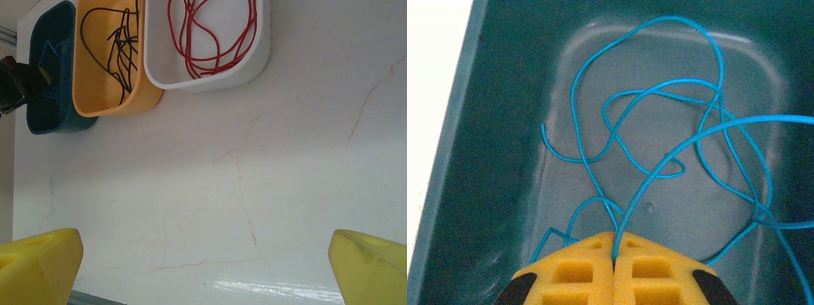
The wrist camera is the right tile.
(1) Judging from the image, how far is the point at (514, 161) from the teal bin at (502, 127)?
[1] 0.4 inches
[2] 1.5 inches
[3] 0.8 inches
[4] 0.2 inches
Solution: 3
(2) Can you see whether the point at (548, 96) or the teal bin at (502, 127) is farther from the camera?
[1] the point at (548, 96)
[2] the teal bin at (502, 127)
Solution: 1
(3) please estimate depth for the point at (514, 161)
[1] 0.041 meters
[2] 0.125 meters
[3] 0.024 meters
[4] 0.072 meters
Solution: 2
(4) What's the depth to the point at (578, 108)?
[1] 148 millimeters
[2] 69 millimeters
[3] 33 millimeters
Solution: 1
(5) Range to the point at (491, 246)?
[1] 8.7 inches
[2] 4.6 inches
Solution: 2
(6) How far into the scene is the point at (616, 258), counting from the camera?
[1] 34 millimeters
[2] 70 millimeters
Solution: 2
